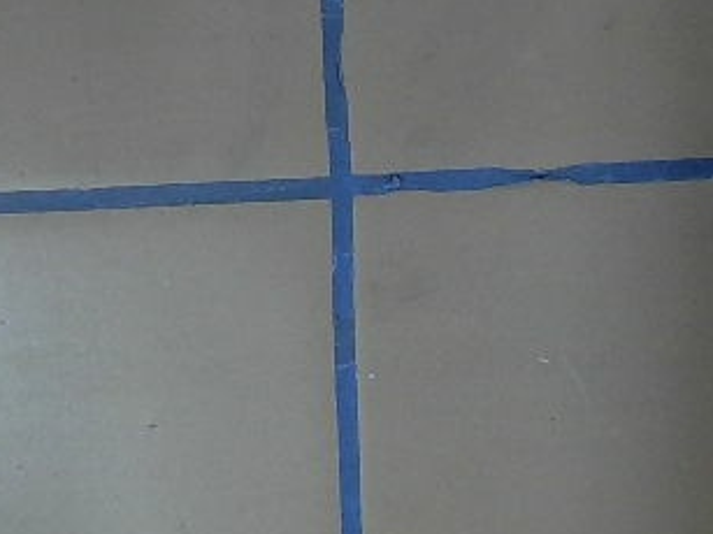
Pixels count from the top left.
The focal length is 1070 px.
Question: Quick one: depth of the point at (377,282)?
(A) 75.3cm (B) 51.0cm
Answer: (B) 51.0cm

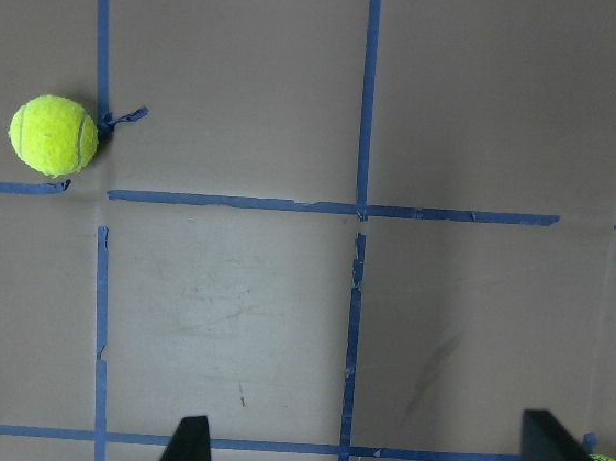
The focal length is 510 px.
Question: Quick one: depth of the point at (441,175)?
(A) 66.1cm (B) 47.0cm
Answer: (B) 47.0cm

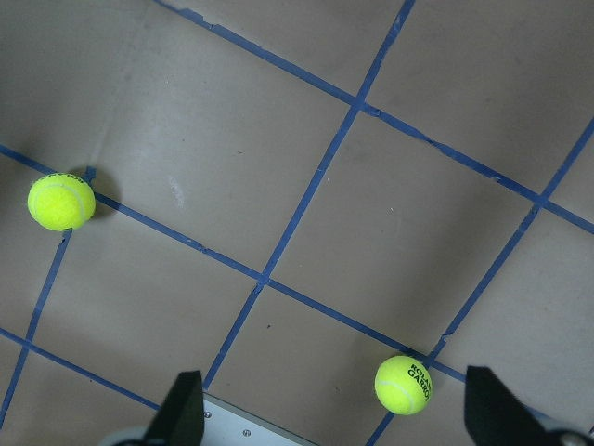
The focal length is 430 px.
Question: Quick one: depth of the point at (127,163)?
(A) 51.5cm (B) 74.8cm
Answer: (A) 51.5cm

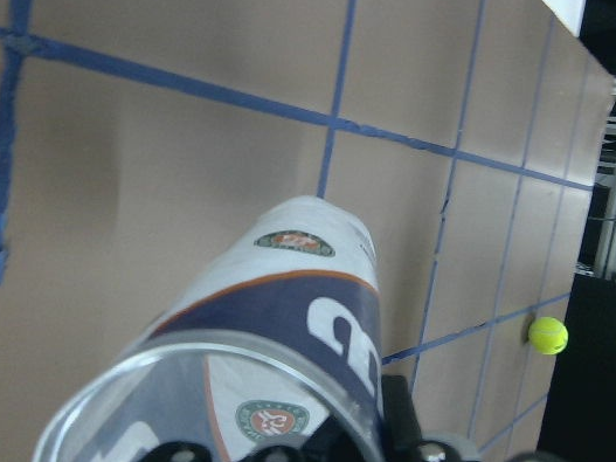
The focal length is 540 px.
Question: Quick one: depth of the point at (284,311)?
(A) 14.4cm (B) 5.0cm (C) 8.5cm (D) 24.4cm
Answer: (A) 14.4cm

